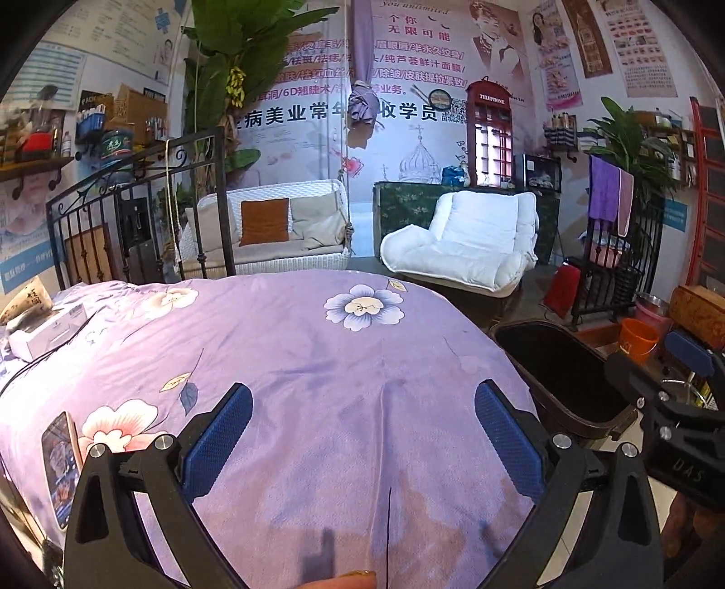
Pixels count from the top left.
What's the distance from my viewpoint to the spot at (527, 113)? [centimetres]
Looks like 222.0 cm.
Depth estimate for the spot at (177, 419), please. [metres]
The depth is 0.237 m.
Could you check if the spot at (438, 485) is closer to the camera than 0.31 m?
Yep
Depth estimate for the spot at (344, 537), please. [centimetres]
The spot at (344, 537) sits about 13.6 cm away.
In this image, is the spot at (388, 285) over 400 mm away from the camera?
Yep
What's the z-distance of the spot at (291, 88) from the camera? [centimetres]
Looks like 205.1 cm.
